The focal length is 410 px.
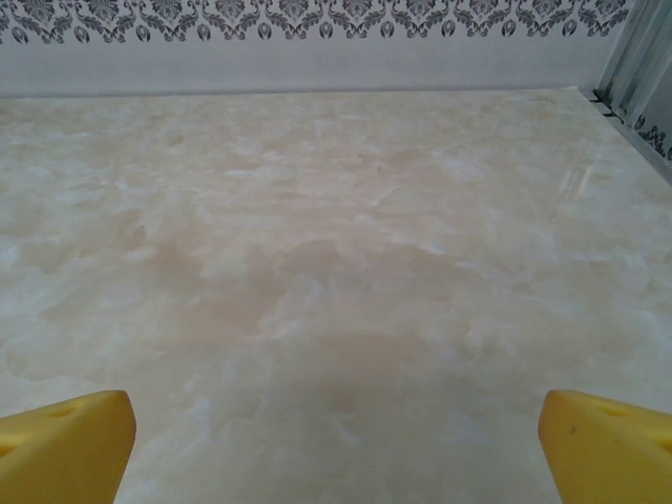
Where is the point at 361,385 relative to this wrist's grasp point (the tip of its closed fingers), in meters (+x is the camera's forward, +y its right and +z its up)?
(0.098, 0.011, -0.025)

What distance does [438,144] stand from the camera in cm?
33.4

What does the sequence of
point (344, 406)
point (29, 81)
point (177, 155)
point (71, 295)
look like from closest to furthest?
point (344, 406), point (71, 295), point (177, 155), point (29, 81)

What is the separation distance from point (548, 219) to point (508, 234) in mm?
33

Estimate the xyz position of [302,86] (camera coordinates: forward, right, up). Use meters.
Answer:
(0.418, -0.034, 0.173)

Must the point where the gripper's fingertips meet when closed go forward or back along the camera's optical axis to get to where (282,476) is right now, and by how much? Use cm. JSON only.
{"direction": "forward", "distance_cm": 7.1}

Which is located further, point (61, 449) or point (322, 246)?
point (322, 246)

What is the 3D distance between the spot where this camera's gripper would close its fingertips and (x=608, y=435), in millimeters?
52

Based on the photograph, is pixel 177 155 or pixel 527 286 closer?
pixel 527 286

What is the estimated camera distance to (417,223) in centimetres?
26.8

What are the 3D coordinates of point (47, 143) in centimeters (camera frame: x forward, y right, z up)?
(34.0, -24.0, 9.4)

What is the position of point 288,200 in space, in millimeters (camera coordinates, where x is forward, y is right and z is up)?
(285, -33, 39)

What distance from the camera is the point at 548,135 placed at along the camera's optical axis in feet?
1.12

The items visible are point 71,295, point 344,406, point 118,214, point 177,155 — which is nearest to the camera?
point 344,406

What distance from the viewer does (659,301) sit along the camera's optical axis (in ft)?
0.73

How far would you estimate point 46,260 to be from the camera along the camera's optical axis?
247 millimetres

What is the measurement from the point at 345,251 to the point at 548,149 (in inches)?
7.82

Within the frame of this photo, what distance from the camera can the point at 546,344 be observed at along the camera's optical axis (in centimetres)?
20.5

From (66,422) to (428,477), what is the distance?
0.449ft

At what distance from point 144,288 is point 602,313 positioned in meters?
0.25

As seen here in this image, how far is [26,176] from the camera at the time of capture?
307 mm

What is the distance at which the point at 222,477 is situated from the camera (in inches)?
6.46

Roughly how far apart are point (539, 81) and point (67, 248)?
17.96 inches

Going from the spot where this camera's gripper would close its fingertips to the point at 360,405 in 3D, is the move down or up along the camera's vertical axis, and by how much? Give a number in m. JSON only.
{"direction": "down", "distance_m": 0.031}

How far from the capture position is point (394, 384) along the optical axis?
191 mm

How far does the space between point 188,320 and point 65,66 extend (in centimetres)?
34.8

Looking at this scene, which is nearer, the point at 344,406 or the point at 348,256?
the point at 344,406
